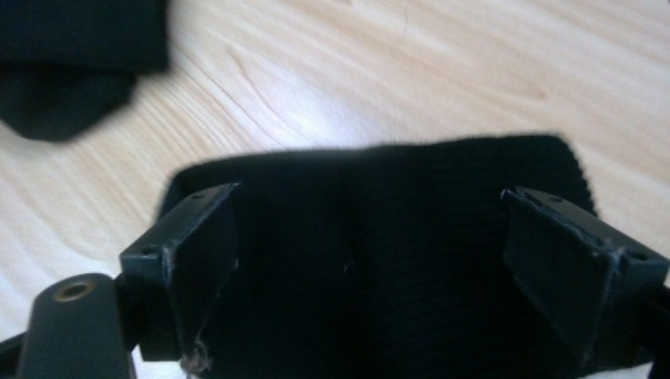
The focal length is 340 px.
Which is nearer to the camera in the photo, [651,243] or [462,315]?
[462,315]

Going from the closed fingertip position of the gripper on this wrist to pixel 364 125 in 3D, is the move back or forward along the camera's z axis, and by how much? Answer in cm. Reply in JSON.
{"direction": "forward", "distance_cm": 2.5}

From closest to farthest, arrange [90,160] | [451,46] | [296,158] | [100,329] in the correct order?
[100,329] < [296,158] < [90,160] < [451,46]

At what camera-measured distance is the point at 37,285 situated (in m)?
0.114

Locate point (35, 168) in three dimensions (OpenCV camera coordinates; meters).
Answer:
(-0.116, -0.008, 0.132)

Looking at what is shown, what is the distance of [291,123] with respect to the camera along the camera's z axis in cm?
13.8

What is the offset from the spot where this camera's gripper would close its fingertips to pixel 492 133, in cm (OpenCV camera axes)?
(5.3, -2.8, 2.1)

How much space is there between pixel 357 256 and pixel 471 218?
0.034 m

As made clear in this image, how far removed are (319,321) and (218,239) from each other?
0.034 m

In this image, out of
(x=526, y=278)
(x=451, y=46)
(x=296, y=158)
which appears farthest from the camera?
(x=451, y=46)

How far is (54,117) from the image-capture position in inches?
5.17

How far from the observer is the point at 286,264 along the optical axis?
3.77 inches

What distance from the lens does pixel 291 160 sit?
11.0 centimetres

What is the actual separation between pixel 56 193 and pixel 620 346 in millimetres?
173

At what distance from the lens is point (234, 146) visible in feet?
0.440

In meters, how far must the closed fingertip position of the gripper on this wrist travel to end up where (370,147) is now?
0.029

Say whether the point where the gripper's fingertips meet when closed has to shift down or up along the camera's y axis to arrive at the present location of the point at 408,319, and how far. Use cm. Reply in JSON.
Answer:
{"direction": "down", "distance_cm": 2.6}

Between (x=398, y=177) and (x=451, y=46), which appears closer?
(x=398, y=177)

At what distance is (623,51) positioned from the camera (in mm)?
150

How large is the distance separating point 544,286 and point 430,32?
4.84 inches

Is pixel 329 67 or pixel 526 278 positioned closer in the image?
pixel 526 278

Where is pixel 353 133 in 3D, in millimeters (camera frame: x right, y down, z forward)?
(7, -22, 136)

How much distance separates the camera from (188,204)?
8.4 centimetres

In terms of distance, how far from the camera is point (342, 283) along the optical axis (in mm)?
94

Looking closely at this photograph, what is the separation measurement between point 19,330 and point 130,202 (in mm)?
47

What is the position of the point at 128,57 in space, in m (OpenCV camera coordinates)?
(-0.082, -0.053, 0.136)

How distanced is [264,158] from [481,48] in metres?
0.111
